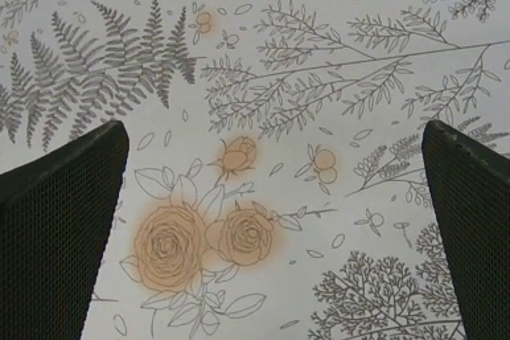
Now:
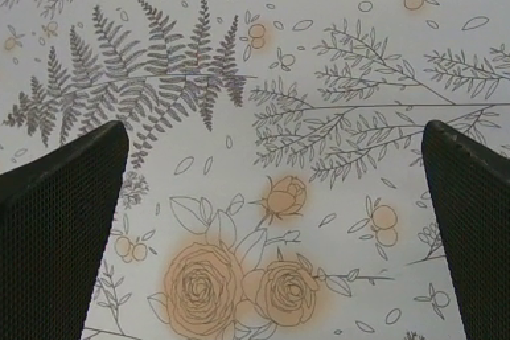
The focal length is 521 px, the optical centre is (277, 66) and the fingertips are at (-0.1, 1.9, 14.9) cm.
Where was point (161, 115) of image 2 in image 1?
[122, 100]
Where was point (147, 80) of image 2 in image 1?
[106, 71]
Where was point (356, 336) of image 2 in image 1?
[308, 263]
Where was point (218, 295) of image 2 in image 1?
[185, 249]
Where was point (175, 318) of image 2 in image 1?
[146, 275]
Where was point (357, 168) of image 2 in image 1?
[298, 122]
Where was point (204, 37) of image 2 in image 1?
[156, 29]
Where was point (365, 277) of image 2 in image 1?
[312, 212]
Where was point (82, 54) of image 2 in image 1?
[43, 56]
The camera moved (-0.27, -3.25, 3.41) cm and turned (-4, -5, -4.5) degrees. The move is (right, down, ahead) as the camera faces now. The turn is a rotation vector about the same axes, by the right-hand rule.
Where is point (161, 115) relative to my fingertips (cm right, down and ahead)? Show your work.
Match in image 1: (122, 100)
Lens distortion: small
Corrected for the turn = (122, 100) rotated by (4, 5, 4.5) degrees = (170, 53)
Disparity in y = 53 - 115 = -62 px
Pixels from centre = 53 - 66 = -13 px
Depth = (focal length * move down - pixels from centre * move ahead) / disparity = (521 * (-3.25) - (-13) * 3.41) / (-62) = (-1693.25 - (-44.33)) / (-62) = -1648.92 / (-62) = 26.6 cm
Right of the camera = (x - centre x) * depth / focal length = (161 - 277) * 26.6 / 521 = -5.9 cm
Down from the camera = (y - centre y) * depth / focal length = (115 - 66) * 26.6 / 521 = 2.5 cm
Offset = (right, down, depth) - fingertips = (-5.9, 2.5, 26.6) - (-0.1, 1.9, 14.9) = (-5.8, 0.6, 11.7) cm
Between the fingers? no
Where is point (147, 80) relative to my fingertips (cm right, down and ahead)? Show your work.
Match in image 1: (106, 71)
Lens distortion: small
Corrected for the turn = (106, 71) rotated by (4, 5, 4.5) degrees = (156, 24)
Disparity in y = 24 - 80 = -56 px
Pixels from centre = 24 - 66 = -42 px
Depth = (focal length * move down - pixels from centre * move ahead) / disparity = (521 * (-3.25) - (-42) * 3.41) / (-56) = (-1693.25 - (-143.22)) / (-56) = -1550.03 / (-56) = 27.7 cm
Right of the camera = (x - centre x) * depth / focal length = (147 - 277) * 27.7 / 521 = -6.9 cm
Down from the camera = (y - centre y) * depth / focal length = (80 - 66) * 27.7 / 521 = 0.7 cm
Offset = (right, down, depth) - fingertips = (-6.9, 0.7, 27.7) - (-0.1, 1.9, 14.9) = (-6.8, -1.2, 12.8) cm
Between the fingers? no
